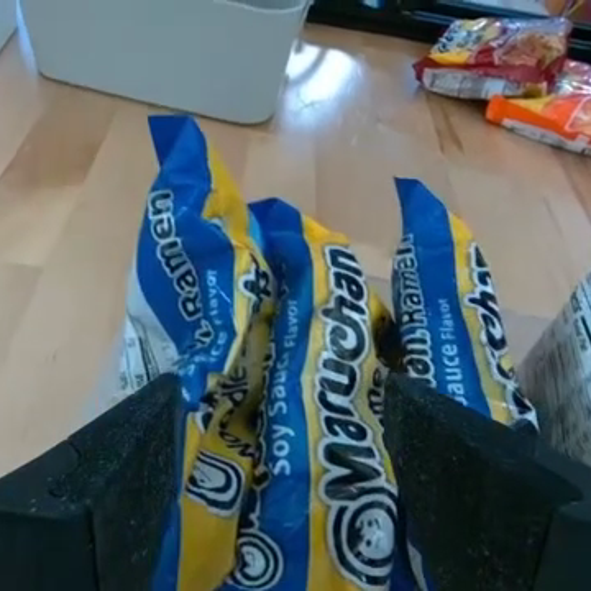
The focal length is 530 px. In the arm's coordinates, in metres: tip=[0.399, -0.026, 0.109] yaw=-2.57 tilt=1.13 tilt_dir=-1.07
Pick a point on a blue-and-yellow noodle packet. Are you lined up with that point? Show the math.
Blue-and-yellow noodle packet: at (202, 281)
Going straight down, the gripper lands at: (256, 457)
Offset right in the picture ≈ -0.017 m
Offset up in the picture ≈ 0.038 m
Picture right, in the arm's axes = (cos(yaw), sin(yaw)) = (cos(-2.57), sin(-2.57)) = (-0.841, -0.541)
Picture up, in the arm's axes = (-sin(yaw), cos(yaw)) = (0.541, -0.841)
Move = offset right × picture right + offset up × picture up = -0.017 × (-0.841, -0.541) + 0.038 × (0.541, -0.841) = (0.035, -0.023) m
Goal = tip + move = (0.399, -0.026) + (0.035, -0.023) = (0.434, -0.049) m
Length of the move = √(0.035² + (-0.023)²) = 0.042 m
Lined up (within 0.02 m)? 0.042 ≥ 0.02, so no
